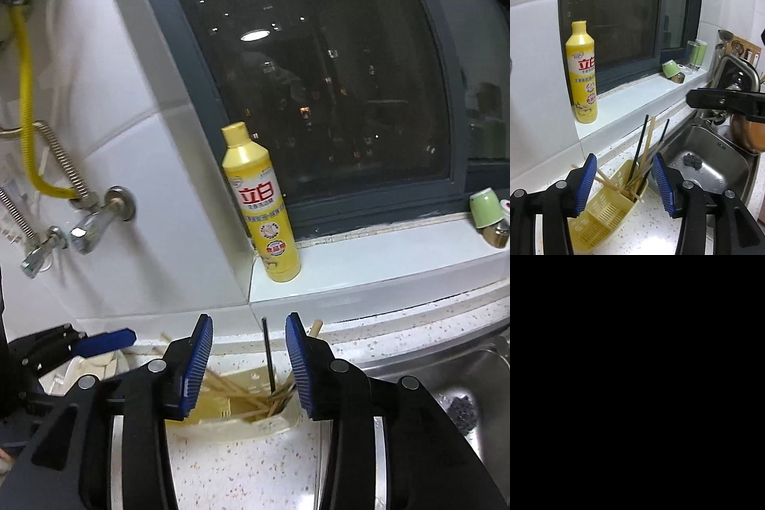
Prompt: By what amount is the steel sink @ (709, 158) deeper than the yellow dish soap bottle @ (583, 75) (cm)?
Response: 39.4

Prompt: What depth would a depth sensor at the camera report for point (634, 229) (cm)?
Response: 30.0

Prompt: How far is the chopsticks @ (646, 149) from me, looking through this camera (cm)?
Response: 28.5

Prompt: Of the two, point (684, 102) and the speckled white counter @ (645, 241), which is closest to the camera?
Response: speckled white counter @ (645, 241)

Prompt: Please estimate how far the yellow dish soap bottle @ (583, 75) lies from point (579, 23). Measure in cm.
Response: 10.8

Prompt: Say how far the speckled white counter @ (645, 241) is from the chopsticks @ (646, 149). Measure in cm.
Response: 23.6

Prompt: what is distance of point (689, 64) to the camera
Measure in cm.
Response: 71.2

